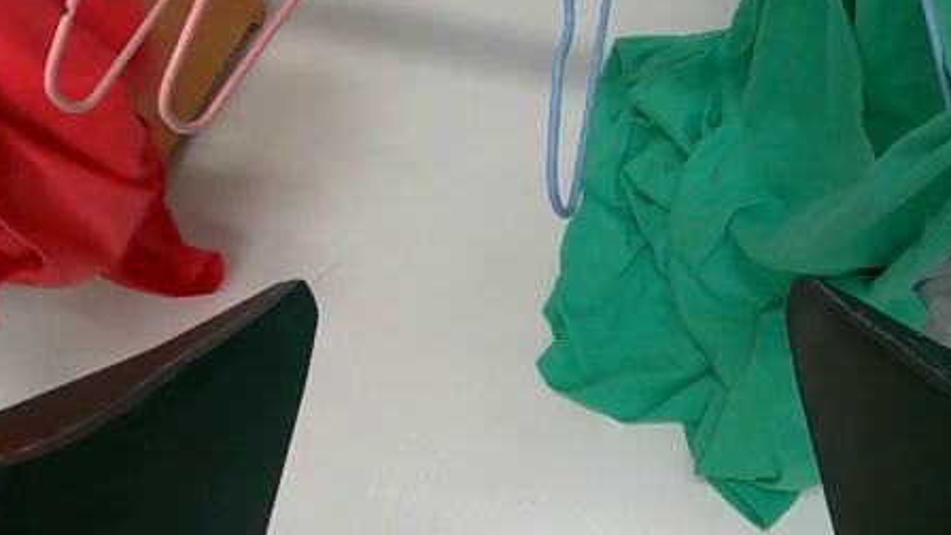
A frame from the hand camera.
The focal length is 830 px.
[request] With x growing to the right, is centre_x minus the green cloth located at (775, 147)'s x greater than zero?
[reply] no
[request] If this photo were printed on thin paper, held up to a light and viewed from the back, on which side would the red garment located at (3, 185) be: right or left?
[reply] right
[request] If the robot turned its wrist camera as little as possible so that the red garment located at (3, 185) just slipped out of view, would it turn left or right?
[reply] right
